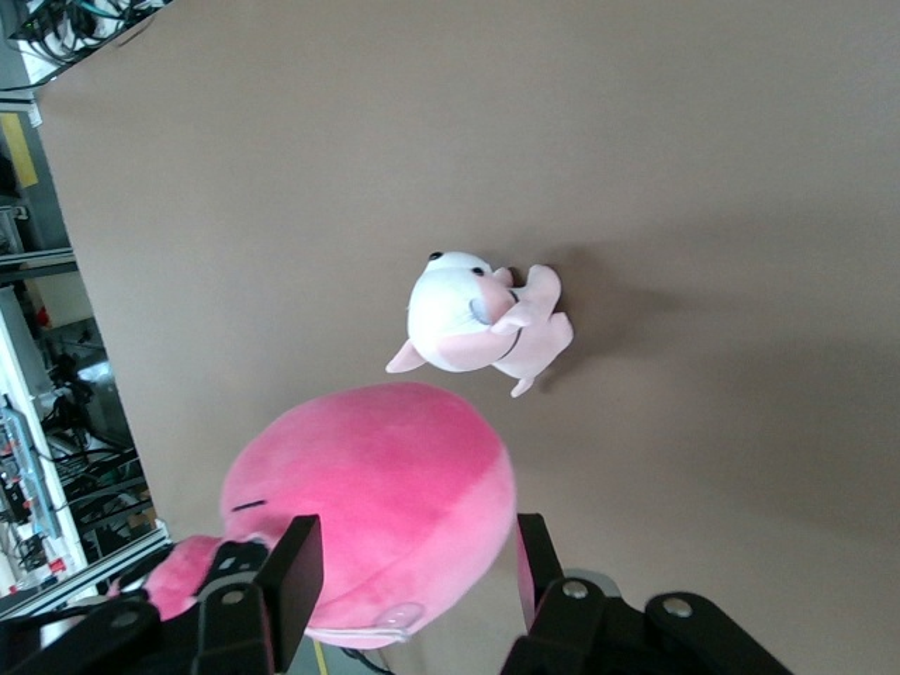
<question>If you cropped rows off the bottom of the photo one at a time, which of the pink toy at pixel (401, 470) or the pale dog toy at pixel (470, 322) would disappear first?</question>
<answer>the pink toy</answer>
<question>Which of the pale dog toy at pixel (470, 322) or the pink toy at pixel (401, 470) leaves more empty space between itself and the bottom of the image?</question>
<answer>the pale dog toy</answer>
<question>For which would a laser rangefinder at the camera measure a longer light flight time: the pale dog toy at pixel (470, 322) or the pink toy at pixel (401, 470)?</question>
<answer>the pale dog toy</answer>
